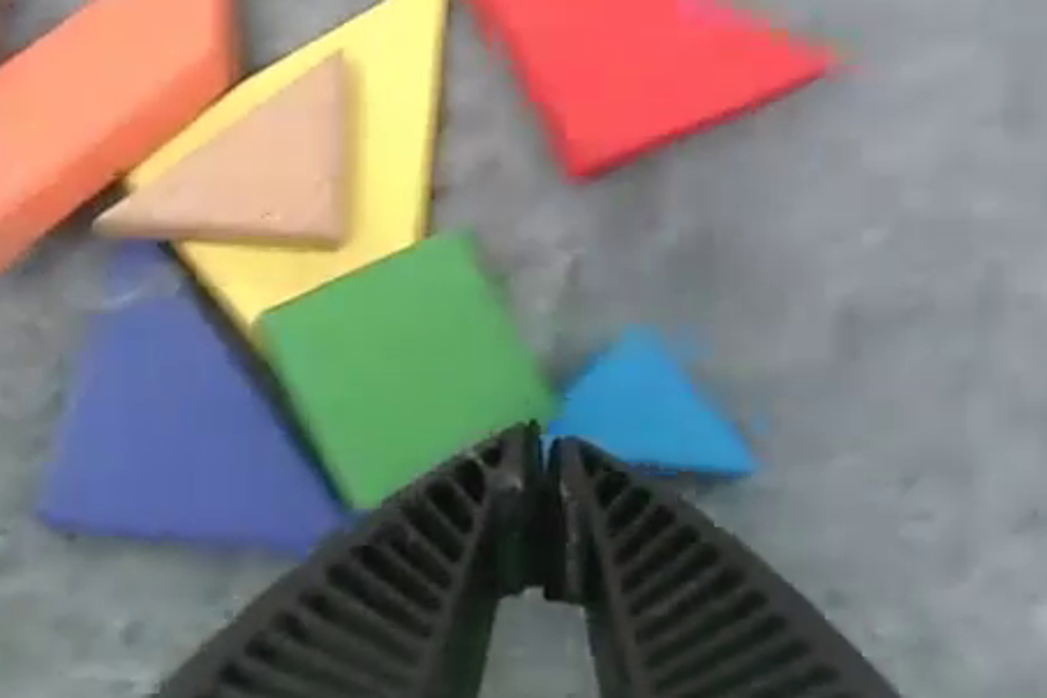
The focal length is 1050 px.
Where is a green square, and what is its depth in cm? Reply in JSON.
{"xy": [401, 359], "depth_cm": 17.0}
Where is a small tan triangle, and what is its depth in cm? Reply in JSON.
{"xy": [255, 172], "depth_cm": 16.7}
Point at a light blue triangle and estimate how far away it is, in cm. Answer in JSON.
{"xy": [645, 405], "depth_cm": 18.7}
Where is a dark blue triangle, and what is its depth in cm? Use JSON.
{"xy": [167, 426], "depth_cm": 15.6}
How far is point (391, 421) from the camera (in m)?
0.167
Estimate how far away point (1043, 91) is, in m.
0.259
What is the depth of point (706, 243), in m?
0.211
